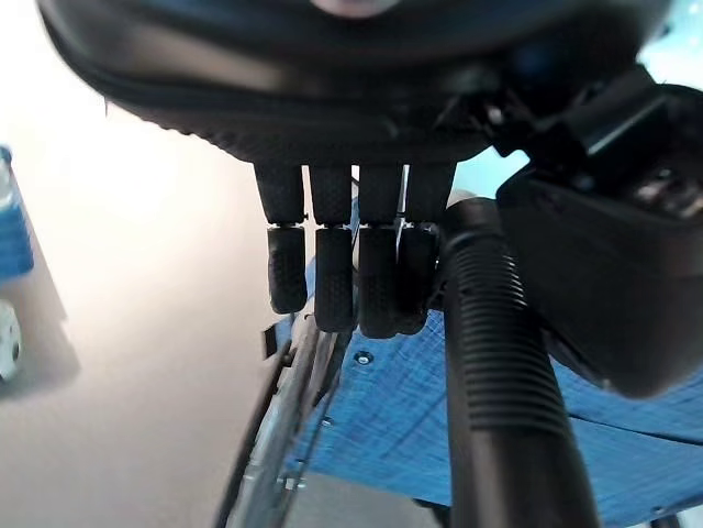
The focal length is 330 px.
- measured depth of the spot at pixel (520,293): 6.4 centimeters.
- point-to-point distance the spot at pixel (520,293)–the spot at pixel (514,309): 0.4 centimeters.
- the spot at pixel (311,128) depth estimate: 6.1 centimeters.
